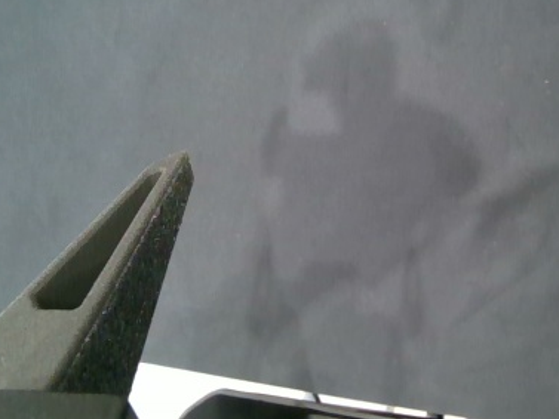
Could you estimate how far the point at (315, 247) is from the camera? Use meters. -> Around 0.359 m.
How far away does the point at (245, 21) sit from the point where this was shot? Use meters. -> 0.315 m, roughly.
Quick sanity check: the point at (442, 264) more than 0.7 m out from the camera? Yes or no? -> no
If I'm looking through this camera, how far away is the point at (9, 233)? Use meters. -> 0.399 m or so.
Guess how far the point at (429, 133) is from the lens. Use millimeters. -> The point at (429, 133) sits about 316 mm away.
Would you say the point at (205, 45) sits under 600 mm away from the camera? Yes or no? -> yes
